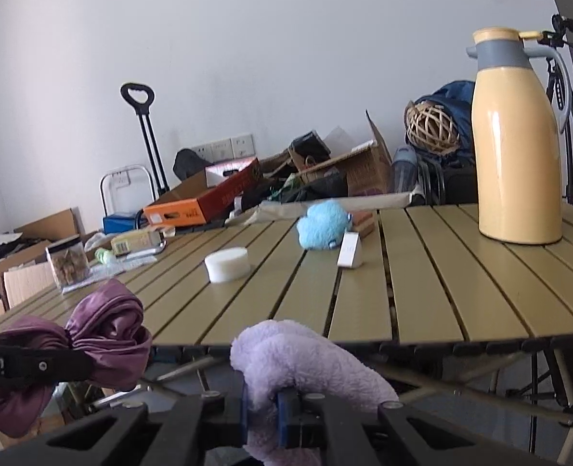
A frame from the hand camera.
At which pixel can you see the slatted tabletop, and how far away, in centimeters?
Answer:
428,294, 34.1 centimeters
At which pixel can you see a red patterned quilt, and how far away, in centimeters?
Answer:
No red patterned quilt in view, so I can't say.
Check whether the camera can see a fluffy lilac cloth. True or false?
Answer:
true
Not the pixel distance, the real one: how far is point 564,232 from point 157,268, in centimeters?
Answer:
My estimate is 71.4 centimeters.
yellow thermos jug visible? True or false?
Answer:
true
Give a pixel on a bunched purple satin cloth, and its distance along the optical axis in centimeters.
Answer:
111,332, 19.9 centimeters
